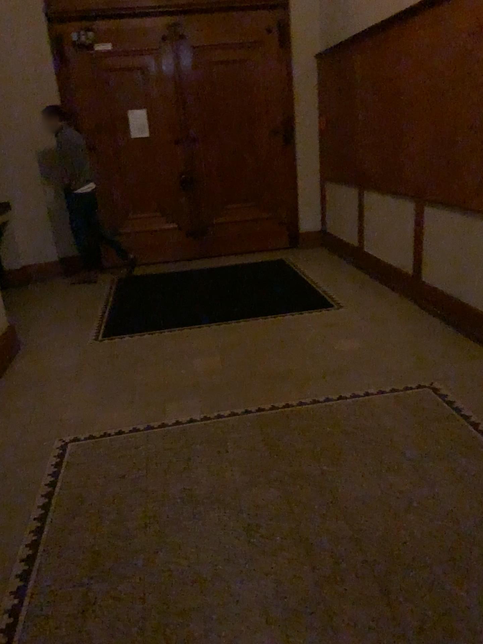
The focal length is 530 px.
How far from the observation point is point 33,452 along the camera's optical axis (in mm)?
2781

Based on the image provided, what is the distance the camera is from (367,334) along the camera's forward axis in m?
3.93

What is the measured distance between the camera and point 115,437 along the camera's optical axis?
2859mm

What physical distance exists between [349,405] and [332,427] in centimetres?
26

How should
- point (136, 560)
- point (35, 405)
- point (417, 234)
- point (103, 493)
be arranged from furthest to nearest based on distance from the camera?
point (417, 234)
point (35, 405)
point (103, 493)
point (136, 560)

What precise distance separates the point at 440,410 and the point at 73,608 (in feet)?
6.52

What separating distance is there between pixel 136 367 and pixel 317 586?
2217 millimetres

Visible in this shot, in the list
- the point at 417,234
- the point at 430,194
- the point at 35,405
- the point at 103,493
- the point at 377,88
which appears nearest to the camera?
the point at 103,493

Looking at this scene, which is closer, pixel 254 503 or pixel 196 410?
pixel 254 503

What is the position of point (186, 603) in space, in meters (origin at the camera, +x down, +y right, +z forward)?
(0.98, -0.18, 1.81)

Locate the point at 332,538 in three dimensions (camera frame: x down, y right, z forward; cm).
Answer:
(85, 35, 203)

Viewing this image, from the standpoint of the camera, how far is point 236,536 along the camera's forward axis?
2.08m

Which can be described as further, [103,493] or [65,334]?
[65,334]

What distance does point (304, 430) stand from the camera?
278 centimetres

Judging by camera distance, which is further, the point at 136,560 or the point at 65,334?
the point at 65,334

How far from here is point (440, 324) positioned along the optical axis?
13.1ft

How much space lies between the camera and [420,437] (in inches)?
103

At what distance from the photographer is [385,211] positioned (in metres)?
4.84

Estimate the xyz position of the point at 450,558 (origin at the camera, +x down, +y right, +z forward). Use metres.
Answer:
(0.87, 0.75, 1.90)

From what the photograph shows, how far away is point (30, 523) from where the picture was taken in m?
2.25

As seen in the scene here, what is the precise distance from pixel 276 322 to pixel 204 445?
1783 mm

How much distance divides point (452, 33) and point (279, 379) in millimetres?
2525

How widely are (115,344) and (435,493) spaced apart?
2672 millimetres
